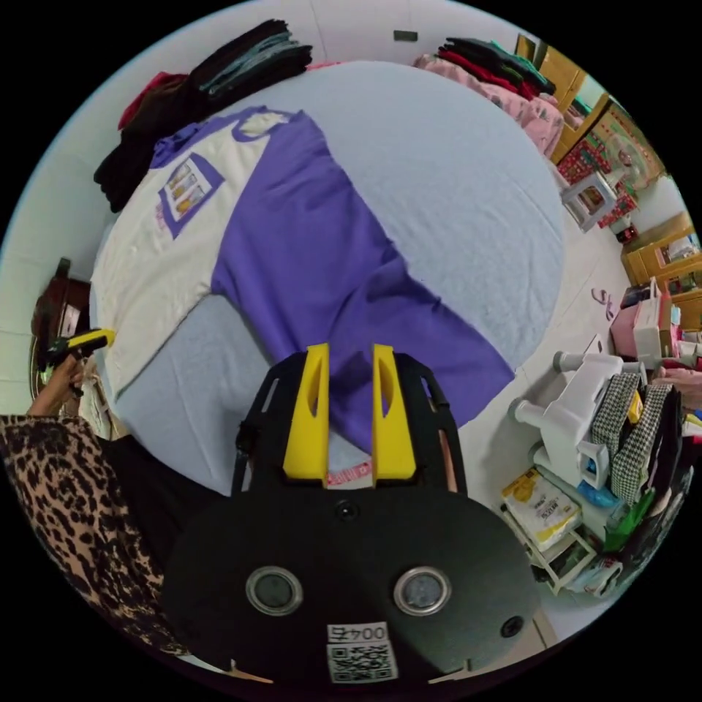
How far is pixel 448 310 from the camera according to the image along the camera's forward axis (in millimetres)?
259

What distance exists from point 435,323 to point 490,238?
188 millimetres

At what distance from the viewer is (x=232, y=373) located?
0.990ft

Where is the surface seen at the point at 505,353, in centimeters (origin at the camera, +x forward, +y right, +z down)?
(25.4, 23.0, -0.4)

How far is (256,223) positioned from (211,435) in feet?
1.27

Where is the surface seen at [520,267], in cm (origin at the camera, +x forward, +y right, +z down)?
(25.0, 27.9, -14.8)

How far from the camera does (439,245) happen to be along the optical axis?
26.2 cm

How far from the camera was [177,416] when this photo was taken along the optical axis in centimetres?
31.1

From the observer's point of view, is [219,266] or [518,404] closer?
[219,266]

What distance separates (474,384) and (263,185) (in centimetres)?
50.0

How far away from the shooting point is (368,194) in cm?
27.1

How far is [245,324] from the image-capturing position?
30.0 cm

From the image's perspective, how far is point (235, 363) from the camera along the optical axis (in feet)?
0.99

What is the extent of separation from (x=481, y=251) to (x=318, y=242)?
0.834ft

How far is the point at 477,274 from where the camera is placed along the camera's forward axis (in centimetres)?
25.7

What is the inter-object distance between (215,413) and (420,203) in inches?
19.55

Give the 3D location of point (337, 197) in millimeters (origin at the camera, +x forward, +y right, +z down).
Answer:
(276, -24, -261)

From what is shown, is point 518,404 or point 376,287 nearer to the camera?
point 376,287

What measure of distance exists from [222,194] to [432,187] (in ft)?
1.39

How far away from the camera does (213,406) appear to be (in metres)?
0.30

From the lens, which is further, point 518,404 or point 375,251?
point 518,404
